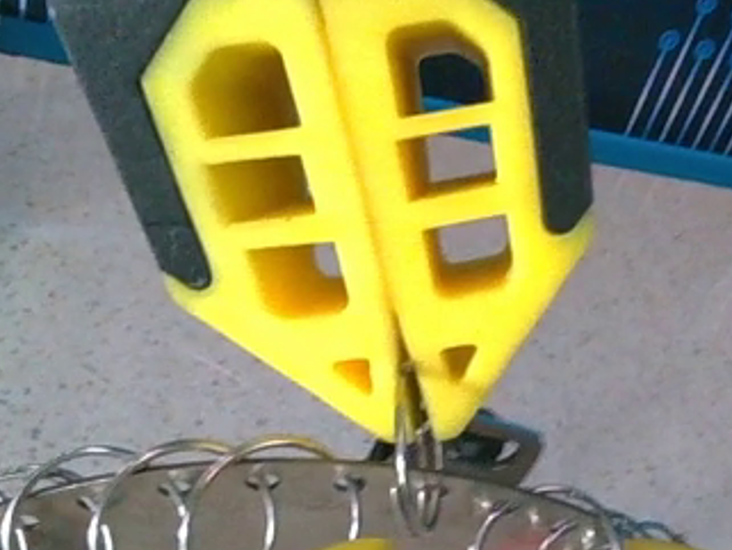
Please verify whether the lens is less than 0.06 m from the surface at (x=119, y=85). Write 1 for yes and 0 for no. 0
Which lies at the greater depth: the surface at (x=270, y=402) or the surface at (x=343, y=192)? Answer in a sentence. Comparing the surface at (x=343, y=192) and the surface at (x=270, y=402), the more distant object is the surface at (x=270, y=402).
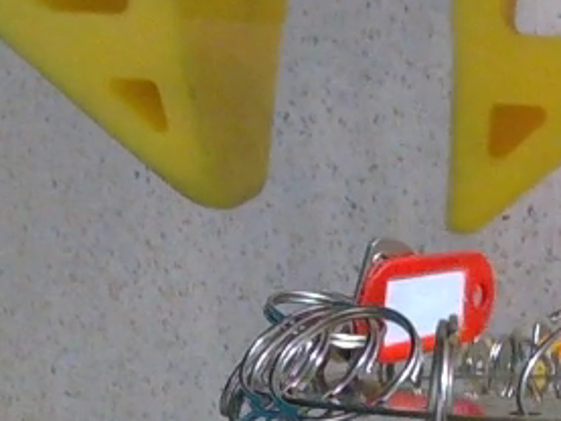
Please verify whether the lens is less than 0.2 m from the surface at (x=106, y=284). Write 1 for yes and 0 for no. 0
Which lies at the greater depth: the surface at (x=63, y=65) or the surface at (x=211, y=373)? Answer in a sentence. Comparing the surface at (x=211, y=373) and the surface at (x=63, y=65), the more distant object is the surface at (x=211, y=373).
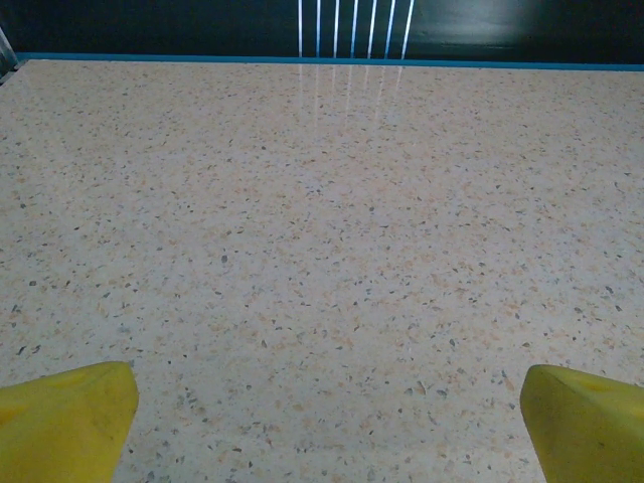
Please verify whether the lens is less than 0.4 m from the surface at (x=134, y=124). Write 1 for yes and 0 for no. 1
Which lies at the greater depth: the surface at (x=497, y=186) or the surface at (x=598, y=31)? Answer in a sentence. Comparing the surface at (x=598, y=31) and the surface at (x=497, y=186), the more distant object is the surface at (x=598, y=31).
